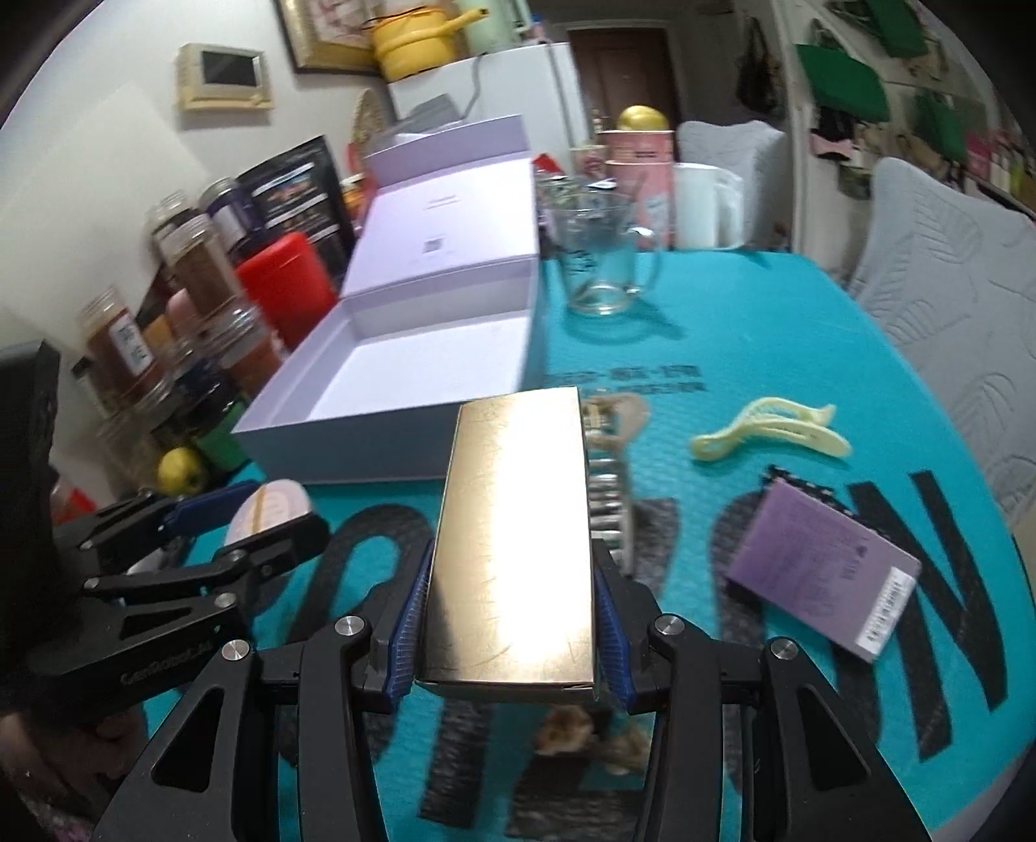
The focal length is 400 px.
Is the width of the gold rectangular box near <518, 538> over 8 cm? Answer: nope
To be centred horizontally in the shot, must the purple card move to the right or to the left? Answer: left
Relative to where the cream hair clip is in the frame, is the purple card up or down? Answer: down
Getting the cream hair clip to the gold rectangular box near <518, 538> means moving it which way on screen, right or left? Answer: left
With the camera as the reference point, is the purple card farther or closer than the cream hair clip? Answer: closer
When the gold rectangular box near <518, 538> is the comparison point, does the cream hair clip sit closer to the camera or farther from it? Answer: farther
